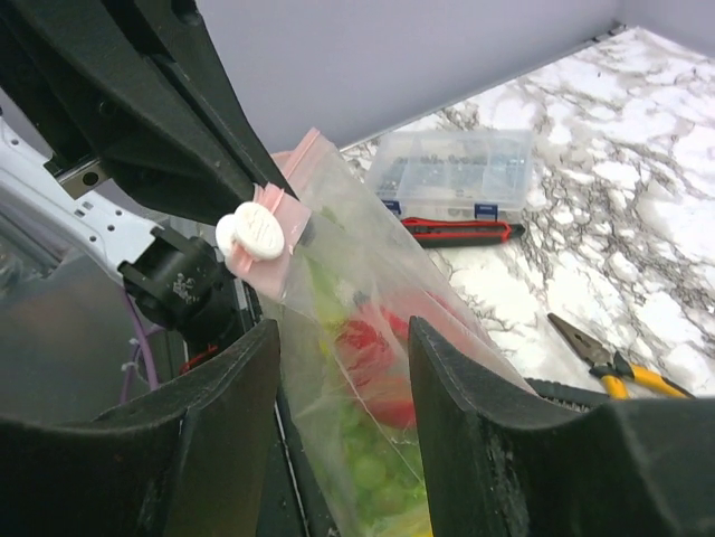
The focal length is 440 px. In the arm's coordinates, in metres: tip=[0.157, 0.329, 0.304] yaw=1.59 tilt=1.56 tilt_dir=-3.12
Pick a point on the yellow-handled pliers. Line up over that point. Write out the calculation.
Yellow-handled pliers: pixel (609, 368)
Spot straight below the gripper: (429, 506)
Gap right in the image ≈ 0.173 m
Gap up in the image ≈ 0.099 m
Image right, in the arm's axes = (cos(yaw), sin(yaw)) = (cos(1.59), sin(1.59)) = (-0.019, 1.000)
Image up, in the arm's axes = (-sin(yaw), cos(yaw)) = (-1.000, -0.019)
Move = gap right × image right + gap up × image up = 0.173 × (-0.019, 1.000) + 0.099 × (-1.000, -0.019) = (-0.102, 0.171) m
Target = tip + move = (0.157, 0.329) + (-0.102, 0.171) = (0.055, 0.500) m
Length of the move = √((-0.102)² + 0.171²) = 0.199 m
Lined up before the move (within 0.02 m)? 0.199 ≥ 0.02, so no
